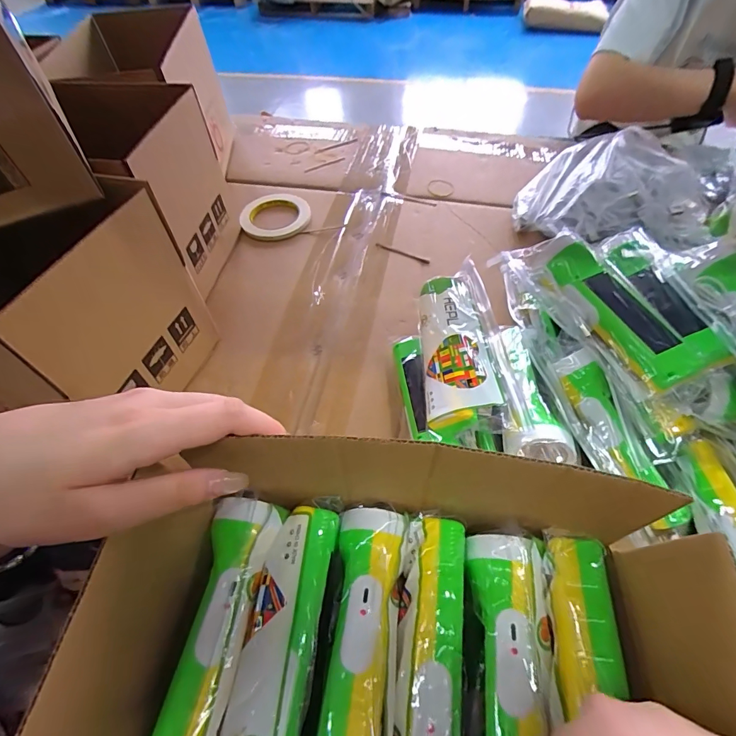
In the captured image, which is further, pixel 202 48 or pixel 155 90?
pixel 202 48

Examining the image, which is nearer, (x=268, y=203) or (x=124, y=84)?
(x=124, y=84)

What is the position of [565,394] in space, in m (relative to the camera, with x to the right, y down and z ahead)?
(0.180, 0.024, 0.364)

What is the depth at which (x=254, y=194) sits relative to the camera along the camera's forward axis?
2.261 ft

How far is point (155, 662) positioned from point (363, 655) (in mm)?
115

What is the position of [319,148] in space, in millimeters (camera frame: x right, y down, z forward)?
(-95, -425, 774)

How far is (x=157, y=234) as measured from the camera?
0.359 metres

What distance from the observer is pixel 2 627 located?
0.730ft

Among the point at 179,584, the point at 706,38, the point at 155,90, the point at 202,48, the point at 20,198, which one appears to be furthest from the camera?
the point at 706,38

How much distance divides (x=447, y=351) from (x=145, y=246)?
286 millimetres

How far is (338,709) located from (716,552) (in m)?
0.201

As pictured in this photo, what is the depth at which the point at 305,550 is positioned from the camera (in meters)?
0.253

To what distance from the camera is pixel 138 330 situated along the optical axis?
1.246 ft

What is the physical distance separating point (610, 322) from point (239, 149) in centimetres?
73.1

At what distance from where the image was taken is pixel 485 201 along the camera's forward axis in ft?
2.162

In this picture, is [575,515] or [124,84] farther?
[124,84]

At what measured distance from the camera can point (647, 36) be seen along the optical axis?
0.734 m

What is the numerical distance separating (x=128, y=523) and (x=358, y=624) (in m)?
0.141

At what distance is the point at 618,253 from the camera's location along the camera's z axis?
16.55 inches

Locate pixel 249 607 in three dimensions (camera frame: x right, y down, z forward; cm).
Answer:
(-7.0, 14.2, 23.8)

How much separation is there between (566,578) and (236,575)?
0.651 feet

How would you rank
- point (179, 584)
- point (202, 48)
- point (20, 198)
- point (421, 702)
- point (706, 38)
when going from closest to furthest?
point (421, 702) < point (179, 584) < point (20, 198) < point (202, 48) < point (706, 38)

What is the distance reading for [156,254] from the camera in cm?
36.1
